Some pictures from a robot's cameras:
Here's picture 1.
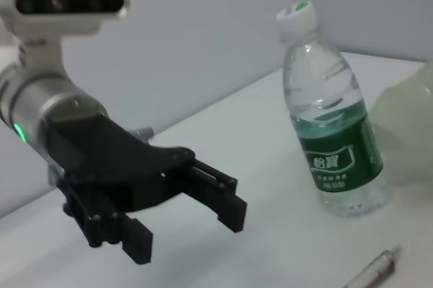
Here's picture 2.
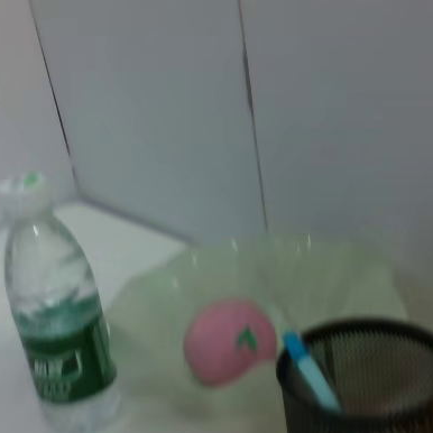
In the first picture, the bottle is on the right.
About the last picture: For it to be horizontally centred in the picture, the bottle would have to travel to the right.
